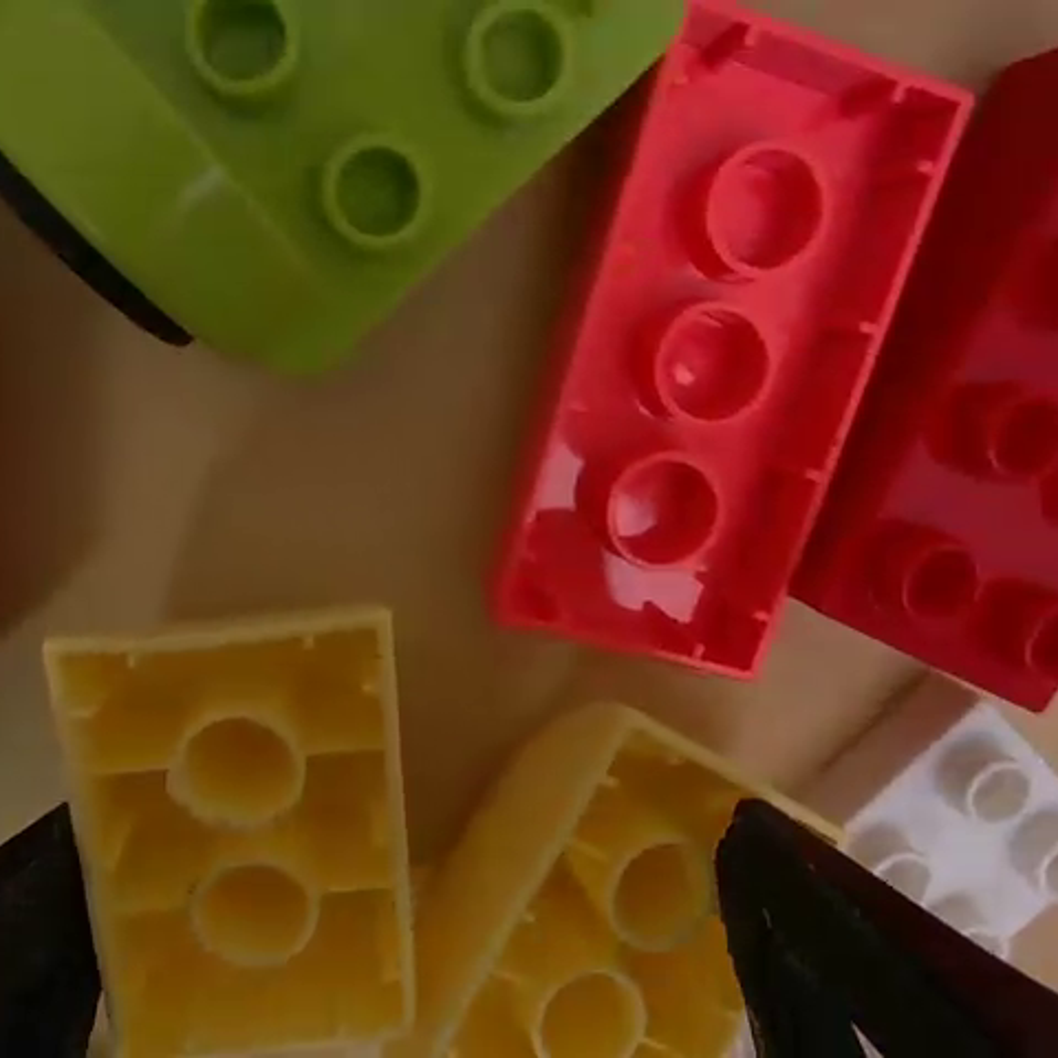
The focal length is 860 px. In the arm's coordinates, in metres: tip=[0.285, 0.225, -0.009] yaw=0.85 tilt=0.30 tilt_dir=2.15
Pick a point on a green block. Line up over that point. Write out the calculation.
Green block: at (329, 179)
Going straight down, the gripper lands at: (415, 849)
Error right in the image: about -0.008 m
Error up in the image: about 0.068 m
Image right, in the arm's axes = (cos(yaw), sin(yaw)) = (cos(0.85), sin(0.85)) = (0.660, 0.751)
Image up, in the arm's axes = (-sin(yaw), cos(yaw)) = (-0.751, 0.660)
Move = error right * image right + error up * image up = -0.008 * (0.660, 0.751) + 0.068 * (-0.751, 0.660) = (-0.056, 0.039) m
New position = tip + move = (0.285, 0.225) + (-0.056, 0.039) = (0.229, 0.264) m
Length of the move = sqrt((-0.056)^2 + 0.039^2) = 0.068 m
Lined up before moving (within 0.02 m)? 0.068 >= 0.02, so no
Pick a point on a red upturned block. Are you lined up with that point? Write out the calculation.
Red upturned block: at (724, 355)
Going straight down, the gripper lands at: (415, 849)
Error right in the image: about 0.035 m
Error up in the image: about 0.054 m
Image right, in the arm's axes = (cos(yaw), sin(yaw)) = (cos(0.85), sin(0.85)) = (0.660, 0.751)
Image up, in the arm's axes = (-sin(yaw), cos(yaw)) = (-0.751, 0.660)
Move = error right * image right + error up * image up = 0.035 * (0.660, 0.751) + 0.054 * (-0.751, 0.660) = (-0.017, 0.062) m
New position = tip + move = (0.285, 0.225) + (-0.017, 0.062) = (0.268, 0.287) m
Length of the move = sqrt((-0.017)^2 + 0.062^2) = 0.064 m
Lined up (within 0.02 m)? 0.064 >= 0.02, so no
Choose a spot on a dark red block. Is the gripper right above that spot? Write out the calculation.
Dark red block: at (988, 441)
Going straight down, the gripper lands at: (415, 849)
Error right in the image: about 0.057 m
Error up in the image: about 0.045 m
Image right, in the arm's axes = (cos(yaw), sin(yaw)) = (cos(0.85), sin(0.85)) = (0.660, 0.751)
Image up, in the arm's axes = (-sin(yaw), cos(yaw)) = (-0.751, 0.660)
Move = error right * image right + error up * image up = 0.057 * (0.660, 0.751) + 0.045 * (-0.751, 0.660) = (0.004, 0.073) m
New position = tip + move = (0.285, 0.225) + (0.004, 0.073) = (0.289, 0.298) m
Length of the move = sqrt(0.004^2 + 0.073^2) = 0.073 m
Lined up (within 0.02 m)? 0.073 >= 0.02, so no
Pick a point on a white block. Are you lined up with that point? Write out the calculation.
White block: at (966, 805)
Going straight down, the gripper lands at: (415, 849)
Error right in the image: about 0.073 m
Error up in the image: about -0.003 m
Image right, in the arm's axes = (cos(yaw), sin(yaw)) = (cos(0.85), sin(0.85)) = (0.660, 0.751)
Image up, in the arm's axes = (-sin(yaw), cos(yaw)) = (-0.751, 0.660)
Move = error right * image right + error up * image up = 0.073 * (0.660, 0.751) + (-0.003) * (-0.751, 0.660) = (0.050, 0.053) m
New position = tip + move = (0.285, 0.225) + (0.050, 0.053) = (0.335, 0.278) m
Length of the move = sqrt(0.050^2 + 0.053^2) = 0.073 m
Lined up (within 0.02 m)? 0.073 >= 0.02, so no
